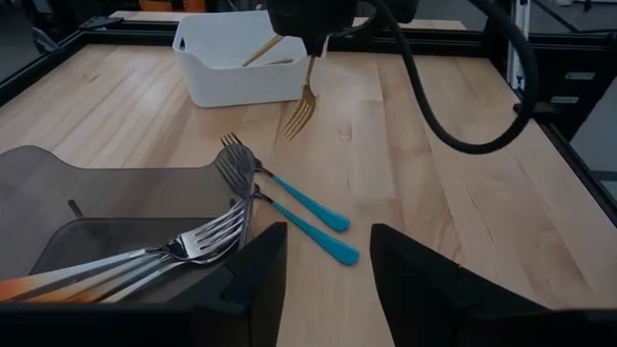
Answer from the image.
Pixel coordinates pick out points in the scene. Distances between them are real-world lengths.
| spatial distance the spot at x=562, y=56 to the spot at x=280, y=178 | 55 cm |
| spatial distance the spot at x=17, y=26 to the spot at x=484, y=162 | 412 cm |
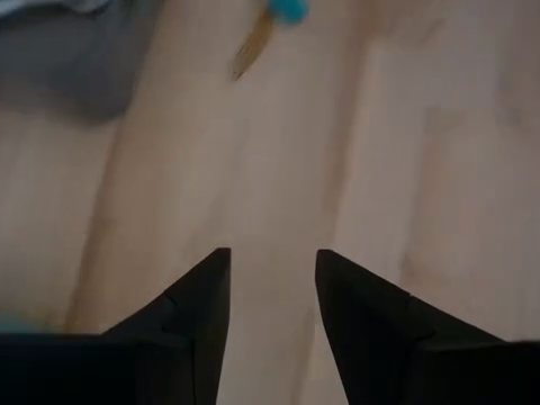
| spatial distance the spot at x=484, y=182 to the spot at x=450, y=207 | 3 cm |
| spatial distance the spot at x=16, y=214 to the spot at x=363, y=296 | 19 cm |
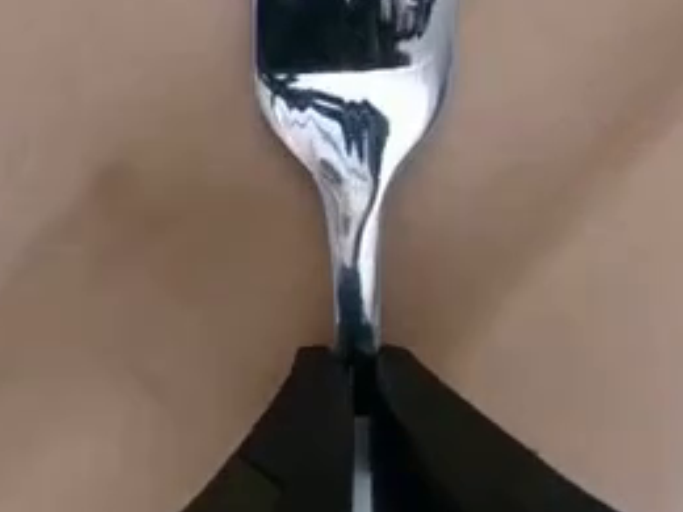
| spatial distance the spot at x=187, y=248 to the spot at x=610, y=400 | 6 cm |
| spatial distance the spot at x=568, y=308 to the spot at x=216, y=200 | 5 cm |
